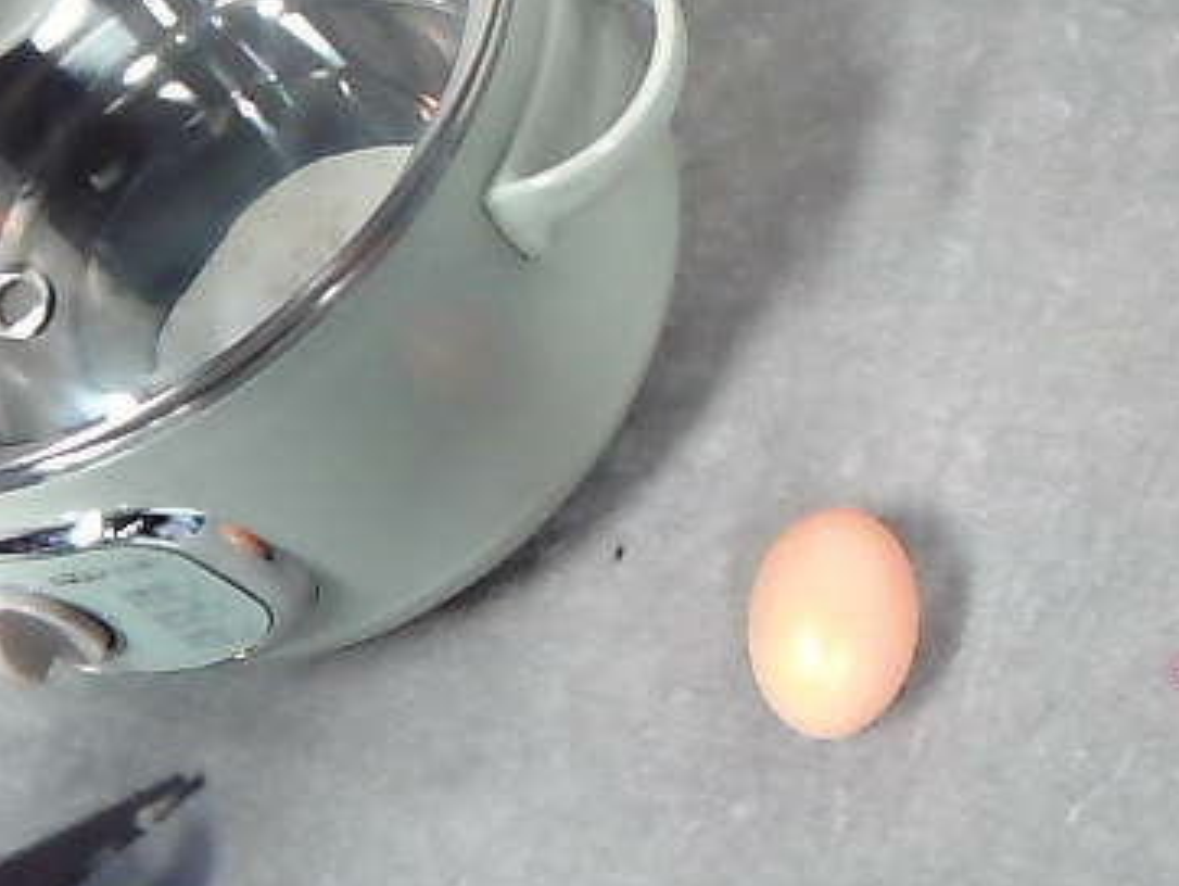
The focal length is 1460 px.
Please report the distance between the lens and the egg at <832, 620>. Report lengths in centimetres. 35.3 centimetres, roughly.
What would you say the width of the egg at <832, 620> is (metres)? Just about 0.043 metres.
